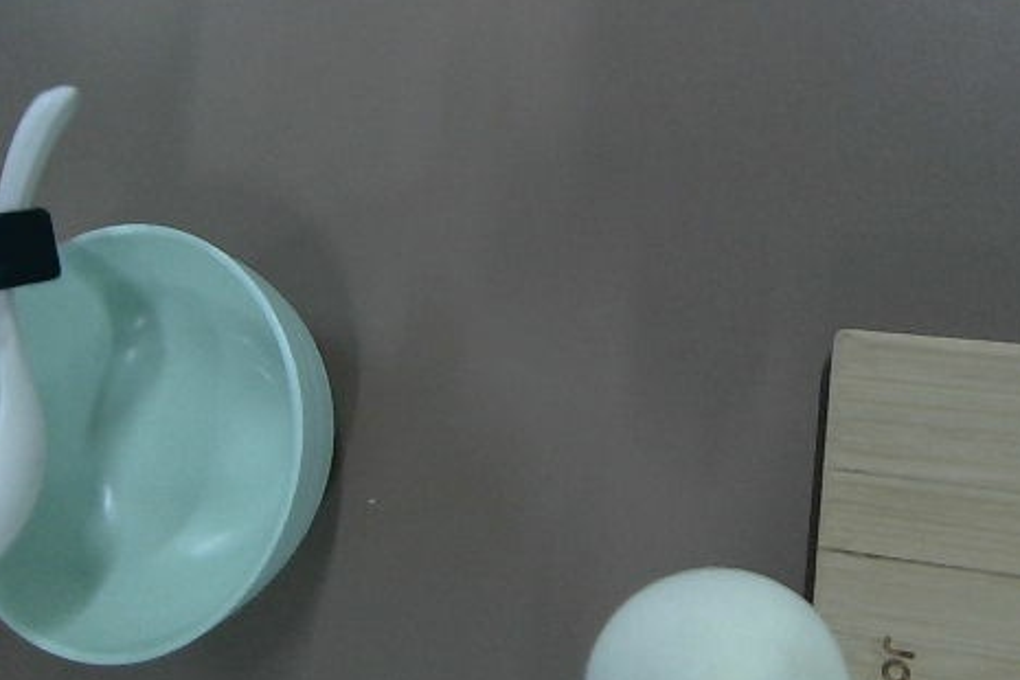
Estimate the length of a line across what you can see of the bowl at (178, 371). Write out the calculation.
True size ≈ 12.6 cm
Opposite edges: (137, 662), (192, 235)
Size in pixels = √((192 − 137)² + (662 − 235)²) = 431 px
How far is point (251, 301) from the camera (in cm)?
33.5
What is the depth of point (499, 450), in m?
0.339
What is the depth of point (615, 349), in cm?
33.3
